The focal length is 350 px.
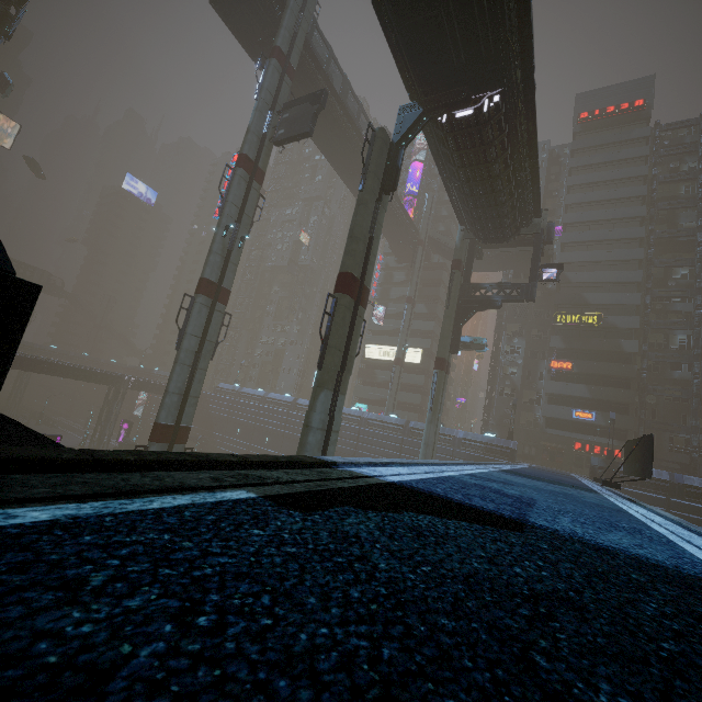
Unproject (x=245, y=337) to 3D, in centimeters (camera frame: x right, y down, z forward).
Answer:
(-2407, -312, 7981)

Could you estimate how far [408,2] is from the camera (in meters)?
14.1

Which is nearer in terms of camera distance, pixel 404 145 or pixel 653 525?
pixel 653 525

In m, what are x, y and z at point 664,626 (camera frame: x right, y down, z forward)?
(1.34, 1.18, 1.50)

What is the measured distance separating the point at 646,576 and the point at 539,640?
1752 millimetres

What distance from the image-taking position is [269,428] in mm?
52250

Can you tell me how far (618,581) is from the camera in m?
2.00

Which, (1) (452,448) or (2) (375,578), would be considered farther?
(1) (452,448)

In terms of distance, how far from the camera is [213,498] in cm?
192

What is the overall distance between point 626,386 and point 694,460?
9.26 metres

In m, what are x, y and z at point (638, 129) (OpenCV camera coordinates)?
(38.96, -29.91, 47.50)

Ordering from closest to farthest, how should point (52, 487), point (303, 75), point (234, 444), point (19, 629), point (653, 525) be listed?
1. point (19, 629)
2. point (52, 487)
3. point (653, 525)
4. point (303, 75)
5. point (234, 444)

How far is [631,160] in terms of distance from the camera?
155 ft

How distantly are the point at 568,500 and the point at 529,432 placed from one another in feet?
151

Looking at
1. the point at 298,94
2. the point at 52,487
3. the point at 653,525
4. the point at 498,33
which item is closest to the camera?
the point at 52,487

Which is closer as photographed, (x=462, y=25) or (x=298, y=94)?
(x=462, y=25)

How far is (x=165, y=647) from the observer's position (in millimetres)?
777

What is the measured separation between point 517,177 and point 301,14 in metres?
21.0

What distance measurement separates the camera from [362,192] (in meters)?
17.2

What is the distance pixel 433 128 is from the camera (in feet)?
64.4

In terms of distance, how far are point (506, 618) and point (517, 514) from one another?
261 cm

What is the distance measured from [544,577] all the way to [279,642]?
1.56 meters

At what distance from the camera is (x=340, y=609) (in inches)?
42.8
